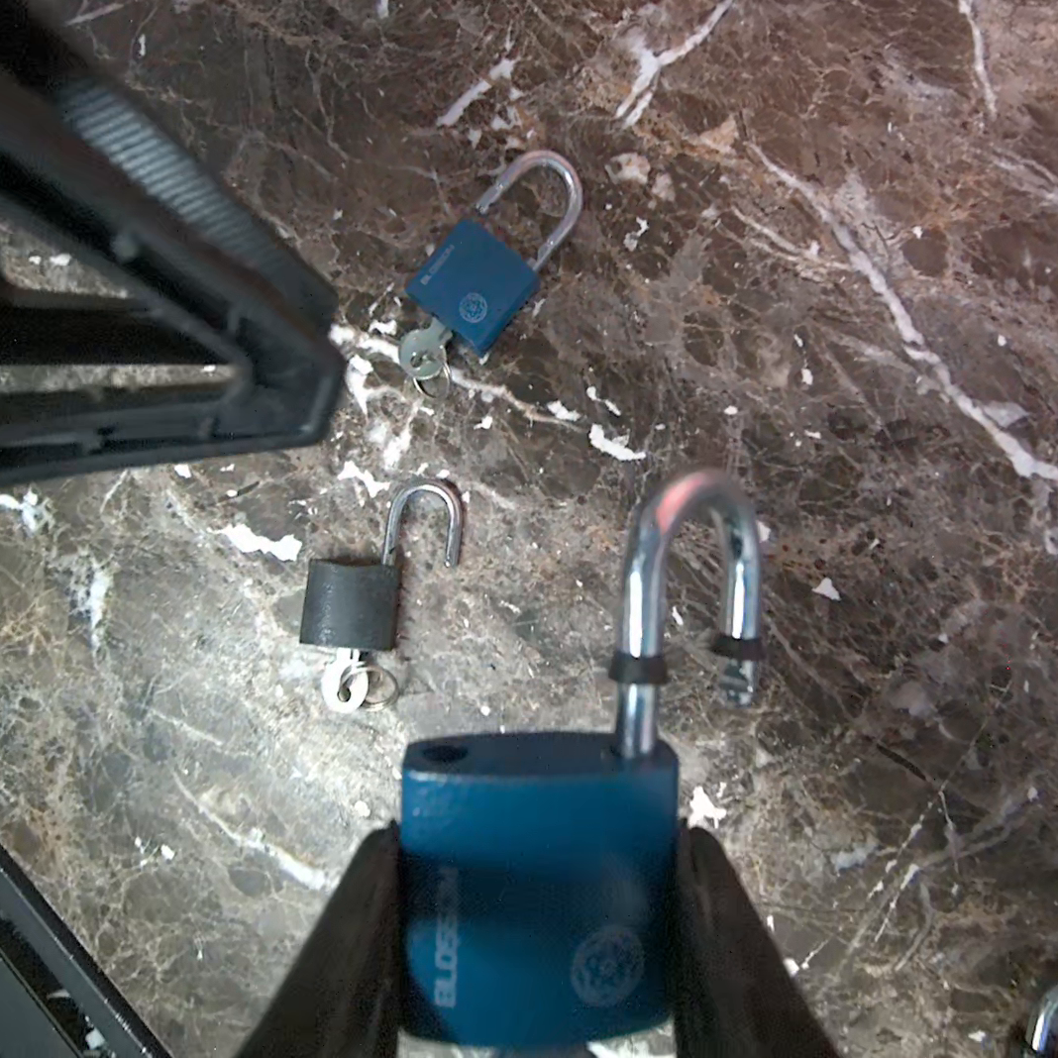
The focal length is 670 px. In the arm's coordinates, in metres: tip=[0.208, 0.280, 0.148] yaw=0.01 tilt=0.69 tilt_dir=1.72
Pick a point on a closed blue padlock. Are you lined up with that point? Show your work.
Closed blue padlock: at (470, 282)
Where the gripper would land if it went straight down: (522, 867)
Offset right in the image ≈ -0.033 m
Offset up in the image ≈ 0.148 m
Image right, in the arm's axes = (cos(yaw), sin(yaw)) = (cos(0.01), sin(0.01)) = (1.000, 0.010)
Image up, in the arm's axes = (-sin(yaw), cos(yaw)) = (-0.010, 1.000)
Move = offset right × image right + offset up × image up = -0.033 × (1.000, 0.010) + 0.148 × (-0.010, 1.000) = (-0.034, 0.148) m
New position = tip + move = (0.208, 0.280) + (-0.034, 0.148) = (0.174, 0.428) m
Length of the move = √((-0.034)² + 0.148²) = 0.152 m
Lined up (within 0.02 m)? 0.152 ≥ 0.02, so no
